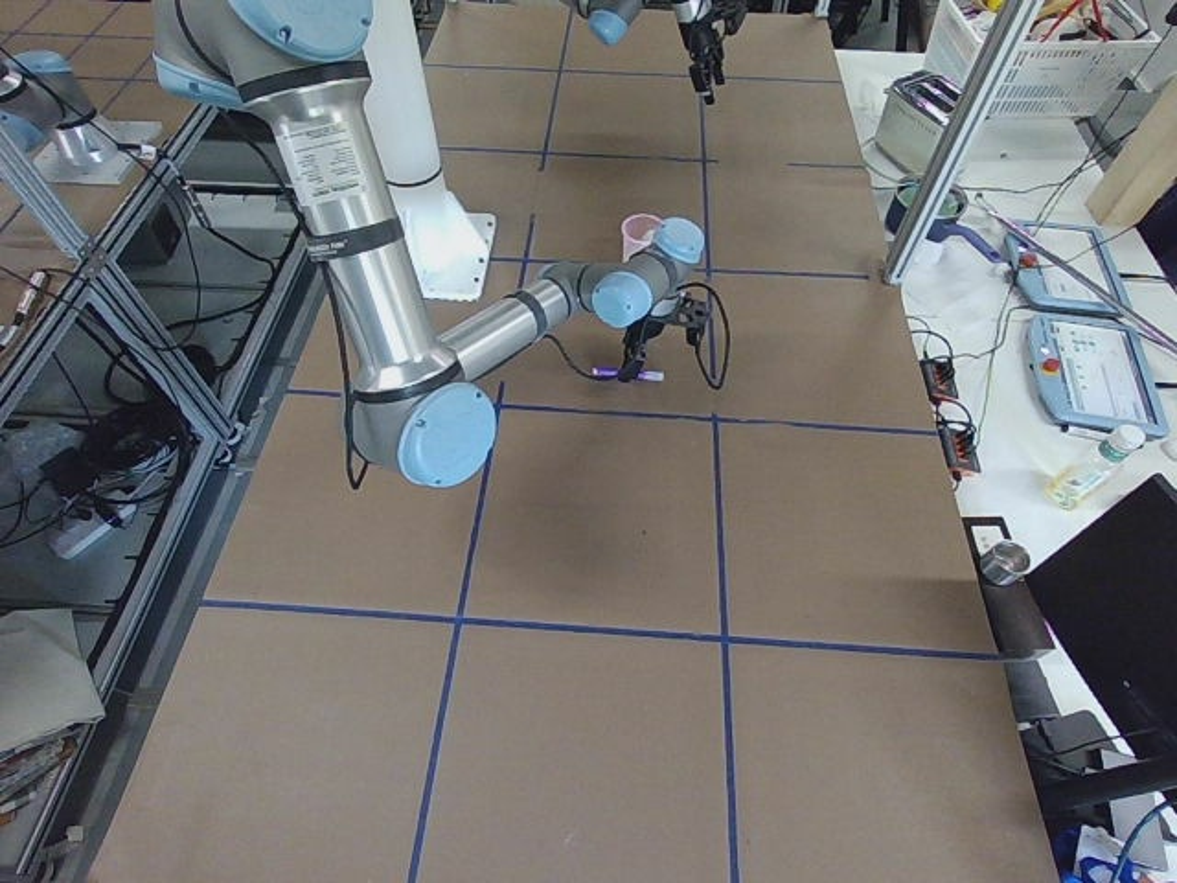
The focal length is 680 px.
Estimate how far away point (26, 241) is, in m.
1.55
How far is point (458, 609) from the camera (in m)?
1.03
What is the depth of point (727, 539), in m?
1.10
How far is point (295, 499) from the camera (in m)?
1.14
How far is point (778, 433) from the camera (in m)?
1.22
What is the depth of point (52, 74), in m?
1.57
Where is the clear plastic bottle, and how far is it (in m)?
(1065, 490), 1.223 m
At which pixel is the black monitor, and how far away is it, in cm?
(1109, 595), 85.4 cm
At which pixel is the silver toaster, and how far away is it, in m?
(918, 107), 1.736 m
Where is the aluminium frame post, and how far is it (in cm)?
(964, 137), 115.4 cm
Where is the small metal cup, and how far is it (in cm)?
(1005, 563), 108.8 cm
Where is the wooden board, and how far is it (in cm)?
(1146, 162), 158.8 cm
